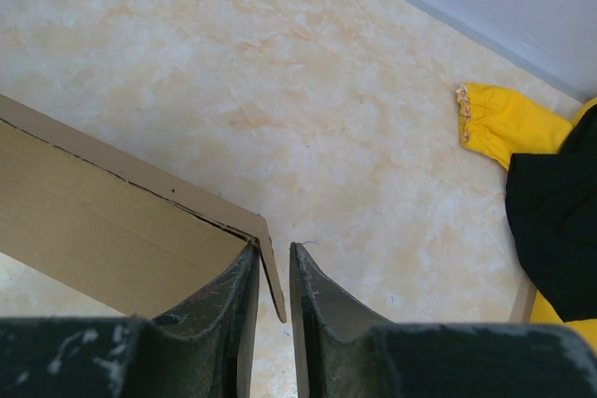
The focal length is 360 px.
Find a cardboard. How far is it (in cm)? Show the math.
Location: (109, 224)
Endpoints: (65, 284), (126, 154)
Size in the image = √((126 − 65)² + (284 − 154)²) = 144 px
Real size ≈ 7.3 cm
Depth = focal length × real size / size in the image = 360 × 7.3 / 144 = 18.2 cm
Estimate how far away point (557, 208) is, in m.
0.402
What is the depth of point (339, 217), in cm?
39.0
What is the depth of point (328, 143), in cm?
40.6
